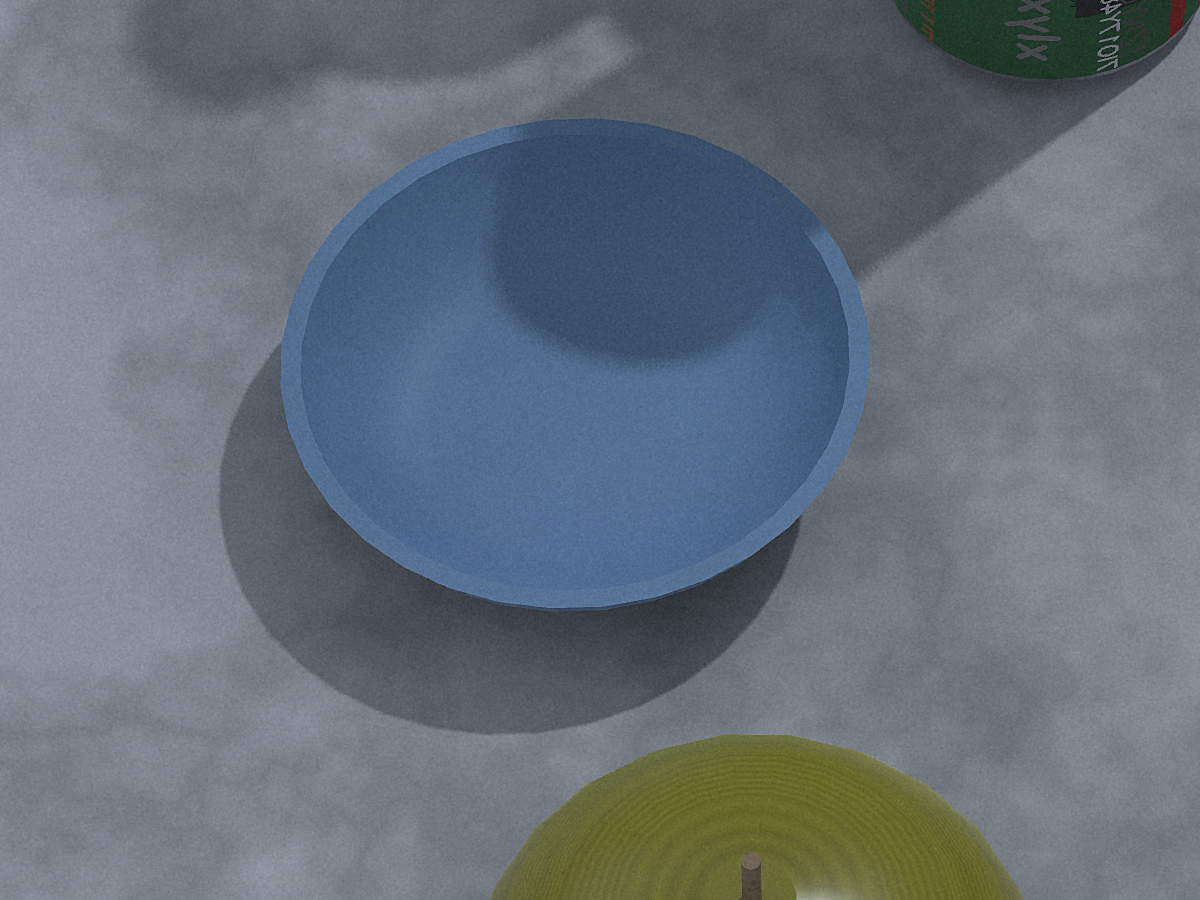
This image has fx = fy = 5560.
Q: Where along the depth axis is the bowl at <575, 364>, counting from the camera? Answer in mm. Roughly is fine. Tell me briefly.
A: Looks like 835 millimetres.
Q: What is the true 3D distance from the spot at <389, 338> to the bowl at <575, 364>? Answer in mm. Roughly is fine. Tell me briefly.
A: Straight line: 28 millimetres.
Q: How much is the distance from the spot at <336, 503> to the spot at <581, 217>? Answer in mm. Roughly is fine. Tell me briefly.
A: They're about 68 millimetres apart.
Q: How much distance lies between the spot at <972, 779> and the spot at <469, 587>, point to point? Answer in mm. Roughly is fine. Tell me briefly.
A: Close to 77 millimetres.
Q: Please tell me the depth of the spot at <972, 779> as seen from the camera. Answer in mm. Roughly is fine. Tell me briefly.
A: The depth is 798 millimetres.
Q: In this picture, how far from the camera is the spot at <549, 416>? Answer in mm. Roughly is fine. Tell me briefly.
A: Somewhere near 830 millimetres.
